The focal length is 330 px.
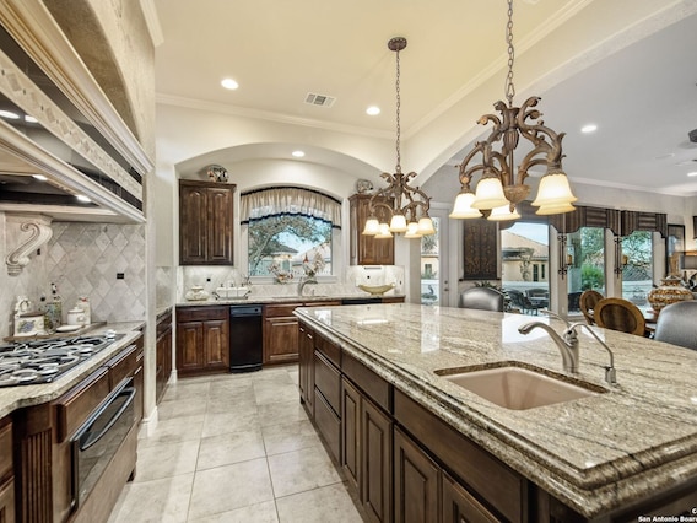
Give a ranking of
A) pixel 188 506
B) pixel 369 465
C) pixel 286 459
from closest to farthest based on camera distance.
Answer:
pixel 369 465, pixel 188 506, pixel 286 459

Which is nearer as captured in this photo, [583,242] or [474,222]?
[474,222]

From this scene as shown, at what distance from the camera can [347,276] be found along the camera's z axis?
5571 millimetres

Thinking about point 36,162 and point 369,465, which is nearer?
point 36,162

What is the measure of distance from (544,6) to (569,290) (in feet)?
19.2

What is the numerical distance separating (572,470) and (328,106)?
4220mm

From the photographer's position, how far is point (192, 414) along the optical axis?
3.14 m

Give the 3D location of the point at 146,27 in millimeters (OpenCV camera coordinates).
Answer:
(-1622, -1878, 2690)

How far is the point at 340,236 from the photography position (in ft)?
18.5

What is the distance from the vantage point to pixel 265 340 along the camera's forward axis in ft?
14.7

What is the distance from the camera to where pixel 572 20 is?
8.22ft

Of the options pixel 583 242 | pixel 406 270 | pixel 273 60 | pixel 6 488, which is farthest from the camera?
pixel 583 242

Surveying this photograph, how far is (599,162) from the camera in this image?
19.0ft

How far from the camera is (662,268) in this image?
771cm

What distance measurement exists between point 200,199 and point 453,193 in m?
4.08

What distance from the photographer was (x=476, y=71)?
338 centimetres

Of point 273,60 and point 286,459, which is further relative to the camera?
point 273,60

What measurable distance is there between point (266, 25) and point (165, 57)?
44.8 inches

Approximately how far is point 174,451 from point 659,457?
2861 millimetres

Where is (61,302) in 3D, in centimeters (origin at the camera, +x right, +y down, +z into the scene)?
(-212, 30, 248)

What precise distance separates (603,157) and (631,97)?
2.35 m

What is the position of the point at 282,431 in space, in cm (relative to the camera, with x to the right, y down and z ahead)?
(-55, 143, 281)

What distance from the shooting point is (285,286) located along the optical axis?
17.3ft
